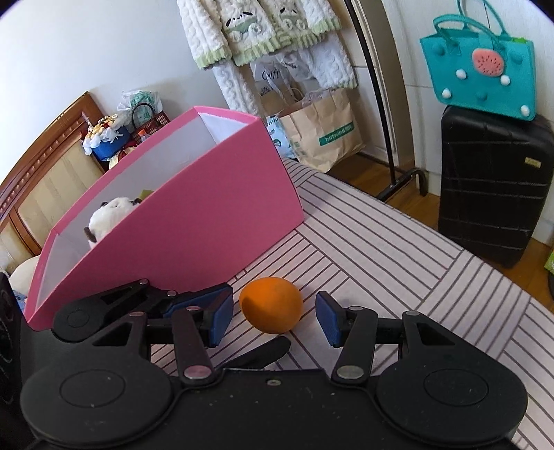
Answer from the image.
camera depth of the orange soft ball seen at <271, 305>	15.4 cm
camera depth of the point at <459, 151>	53.1 cm
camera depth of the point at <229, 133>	27.0 cm
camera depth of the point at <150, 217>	16.7 cm
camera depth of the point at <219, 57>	70.8 cm
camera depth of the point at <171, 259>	19.4 cm
